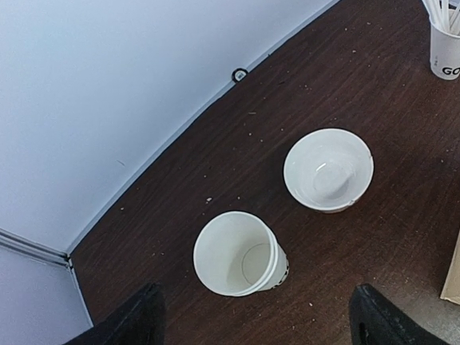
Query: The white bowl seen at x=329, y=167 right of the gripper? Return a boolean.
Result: true
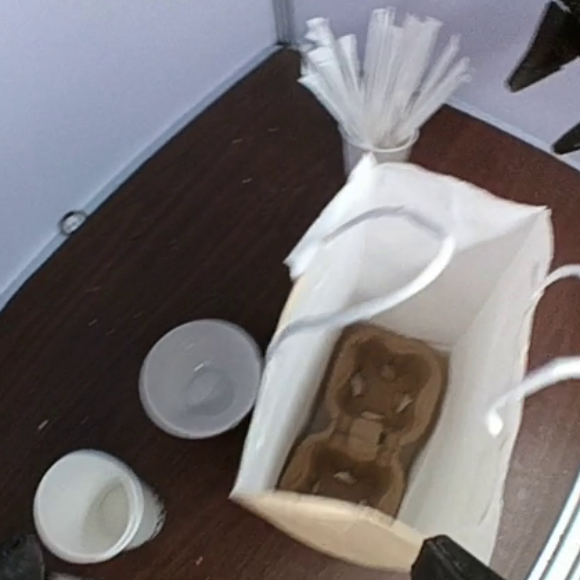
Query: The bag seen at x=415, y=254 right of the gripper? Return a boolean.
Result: true
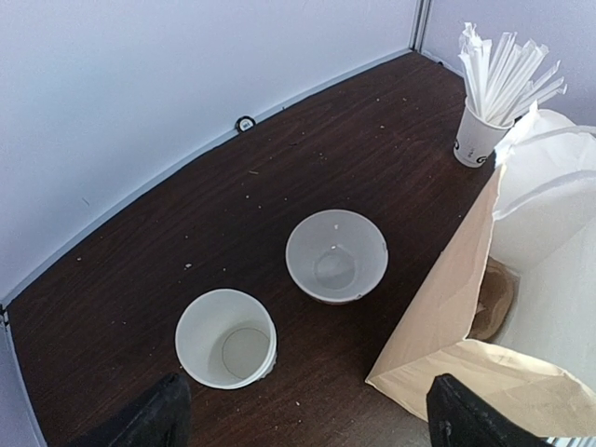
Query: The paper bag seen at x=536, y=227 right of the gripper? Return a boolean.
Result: true
